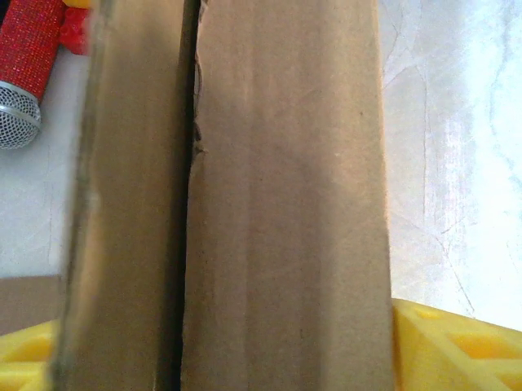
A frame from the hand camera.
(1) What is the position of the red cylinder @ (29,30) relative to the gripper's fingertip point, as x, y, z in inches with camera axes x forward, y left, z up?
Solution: (6.3, 7.2, 6.6)
